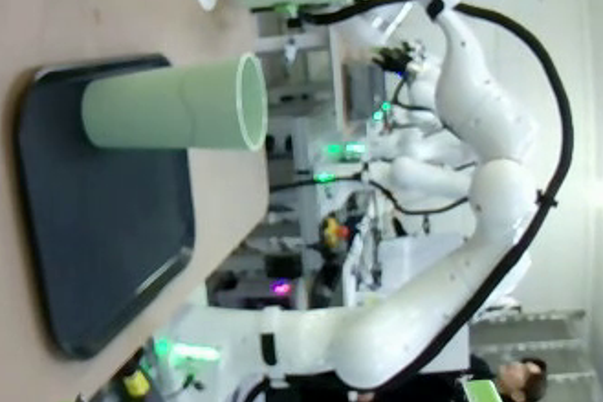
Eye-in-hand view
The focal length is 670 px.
In the real world, the longest dimension of the cup at <195, 105> is about 0.17 meters.
The cup at <195, 105> measures 0.07 meters across.
